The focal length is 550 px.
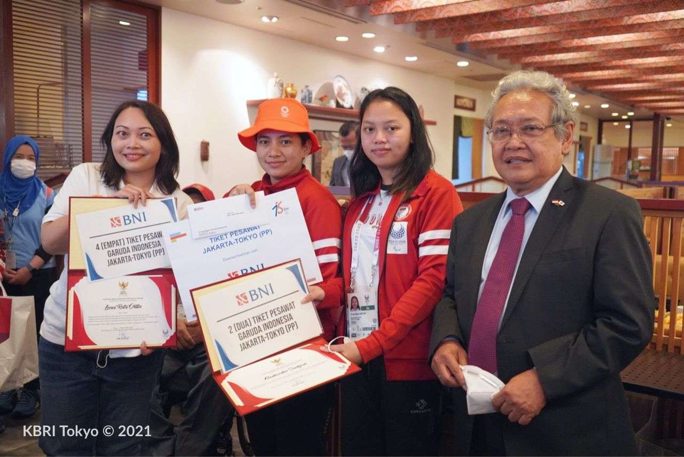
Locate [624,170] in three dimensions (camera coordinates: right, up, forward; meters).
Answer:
(9.15, 1.89, 17.80)

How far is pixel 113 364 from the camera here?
1.68 meters

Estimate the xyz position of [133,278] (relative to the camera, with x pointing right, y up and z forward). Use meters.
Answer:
(-0.64, -0.15, 1.69)

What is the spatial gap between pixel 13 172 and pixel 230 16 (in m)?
3.14

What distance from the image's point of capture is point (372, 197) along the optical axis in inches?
73.0

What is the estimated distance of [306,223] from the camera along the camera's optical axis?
1.83 meters

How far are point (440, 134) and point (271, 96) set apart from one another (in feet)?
13.3

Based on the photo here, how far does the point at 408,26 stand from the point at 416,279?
4.95 m

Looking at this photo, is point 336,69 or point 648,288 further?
point 336,69

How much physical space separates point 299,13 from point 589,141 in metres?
13.1

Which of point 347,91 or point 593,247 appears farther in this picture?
point 347,91

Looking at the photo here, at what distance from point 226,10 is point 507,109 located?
4923 millimetres

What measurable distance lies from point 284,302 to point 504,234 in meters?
0.67

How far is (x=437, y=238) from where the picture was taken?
1680 millimetres

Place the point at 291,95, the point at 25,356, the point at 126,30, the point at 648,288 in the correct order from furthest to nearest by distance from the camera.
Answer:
the point at 291,95, the point at 126,30, the point at 25,356, the point at 648,288

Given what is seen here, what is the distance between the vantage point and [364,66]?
317 inches

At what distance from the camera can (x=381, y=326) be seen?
5.35 feet

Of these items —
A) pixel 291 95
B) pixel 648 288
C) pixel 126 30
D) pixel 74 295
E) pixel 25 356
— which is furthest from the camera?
pixel 291 95

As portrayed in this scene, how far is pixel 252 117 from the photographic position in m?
6.63

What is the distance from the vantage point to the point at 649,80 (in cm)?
857

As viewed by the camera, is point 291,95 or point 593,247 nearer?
point 593,247

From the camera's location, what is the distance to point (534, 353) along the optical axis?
1300 millimetres

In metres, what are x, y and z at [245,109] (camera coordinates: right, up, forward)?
(-1.15, 1.42, 6.54)
